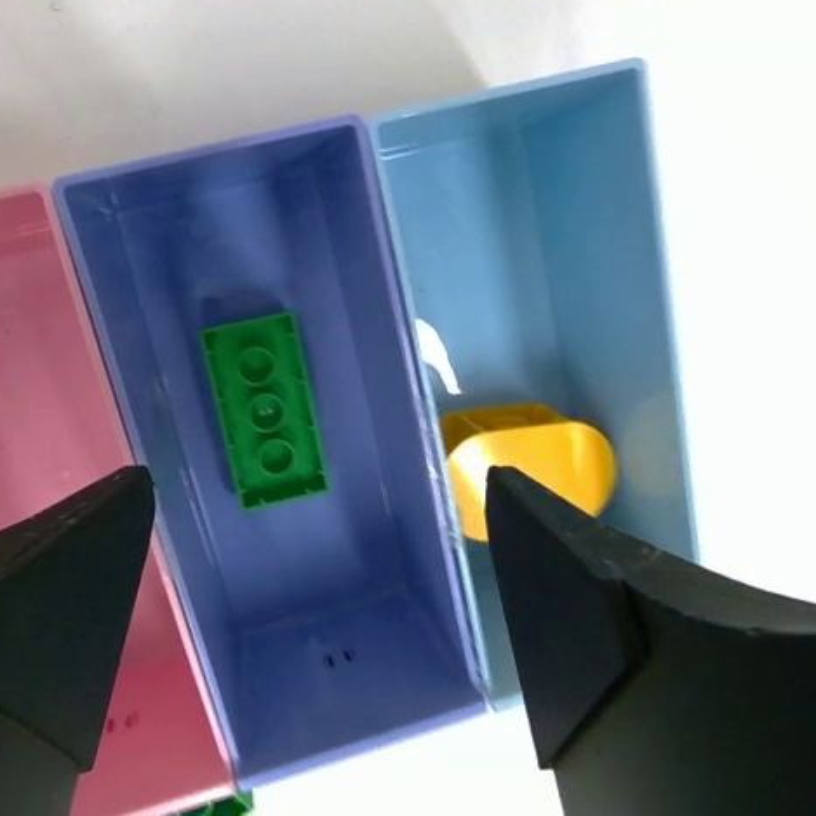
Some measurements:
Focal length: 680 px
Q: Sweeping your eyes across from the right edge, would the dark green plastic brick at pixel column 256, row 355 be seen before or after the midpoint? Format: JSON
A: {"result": "after"}
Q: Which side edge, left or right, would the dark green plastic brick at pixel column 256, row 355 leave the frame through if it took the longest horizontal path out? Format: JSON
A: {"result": "right"}
